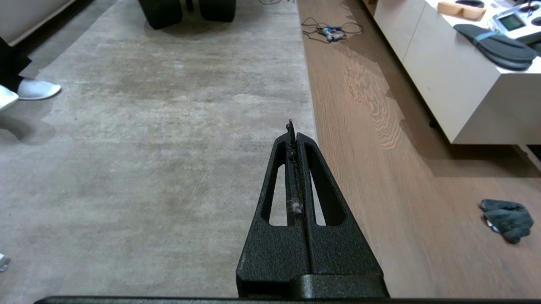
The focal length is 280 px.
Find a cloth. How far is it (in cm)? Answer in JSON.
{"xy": [506, 220], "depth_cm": 86.8}
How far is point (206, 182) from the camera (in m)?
0.998
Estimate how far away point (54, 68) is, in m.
1.467
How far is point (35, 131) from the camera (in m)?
1.147
